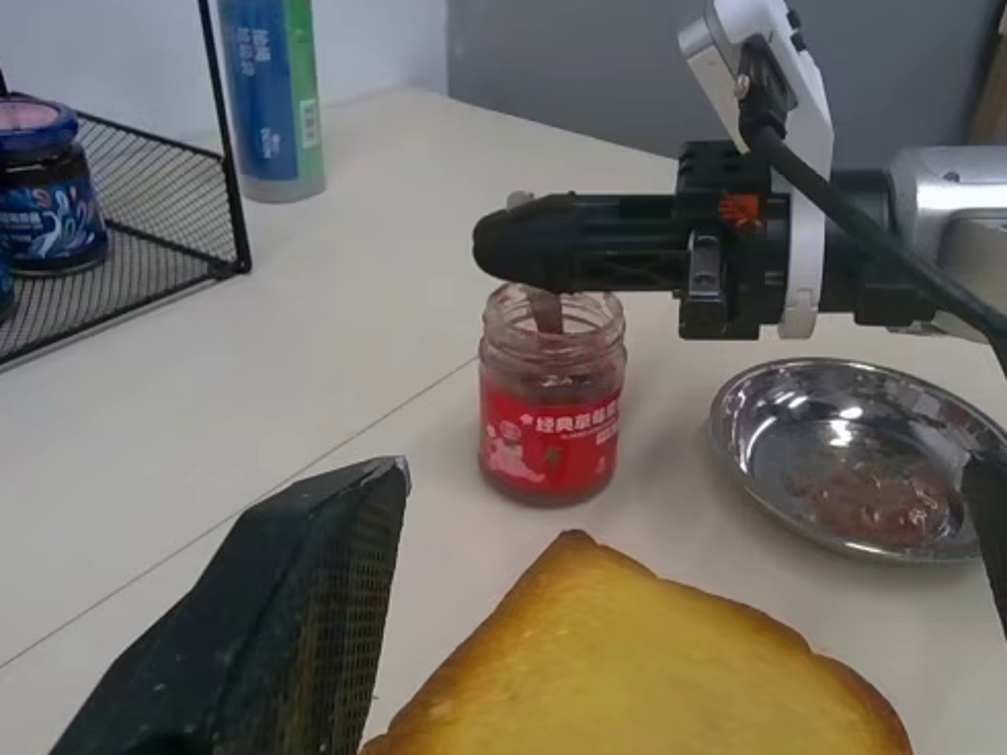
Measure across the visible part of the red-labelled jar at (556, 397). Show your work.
Physical size ≈ 5.2 cm
Edge pixels: (481, 389), (618, 404)
Size in the image = √((618 - 481)² + (404 - 389)²) = 138 px
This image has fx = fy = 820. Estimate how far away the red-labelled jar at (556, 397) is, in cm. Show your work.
Depth = focal length · physical size / size in the image = 820 · 5.2 / 138 = 30.9 cm
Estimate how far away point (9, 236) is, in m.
0.428
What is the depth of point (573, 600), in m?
0.270
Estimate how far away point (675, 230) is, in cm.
26.7
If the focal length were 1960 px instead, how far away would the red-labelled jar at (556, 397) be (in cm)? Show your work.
Depth = focal length · physical size / size in the image = 1960 · 5.2 / 138 = 73.9 cm
